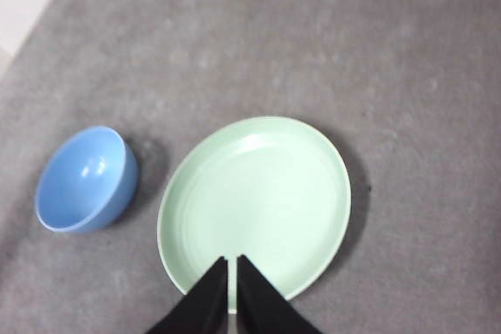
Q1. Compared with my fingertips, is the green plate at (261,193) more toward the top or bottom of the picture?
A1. The green plate at (261,193) is closer to the top edge than the fingertips.

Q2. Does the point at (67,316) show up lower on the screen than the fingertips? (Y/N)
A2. Y.

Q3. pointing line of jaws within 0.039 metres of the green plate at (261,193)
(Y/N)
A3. N

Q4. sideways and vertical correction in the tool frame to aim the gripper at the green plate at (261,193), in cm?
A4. Shift 3.1 centimetres to the right and 8.9 centimetres down.

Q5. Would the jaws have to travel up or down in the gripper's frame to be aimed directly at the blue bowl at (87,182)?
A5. In the gripper frame, the vertical direction toward the blue bowl at (87,182) is down.

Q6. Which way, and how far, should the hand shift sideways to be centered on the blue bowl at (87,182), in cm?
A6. Should be 19.1 centimetres to the left.

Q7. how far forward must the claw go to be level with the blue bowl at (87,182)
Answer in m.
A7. 0.380 metres in the pointing direction.

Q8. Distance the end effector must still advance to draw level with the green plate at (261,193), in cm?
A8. 26.0 centimetres from the fingertips.

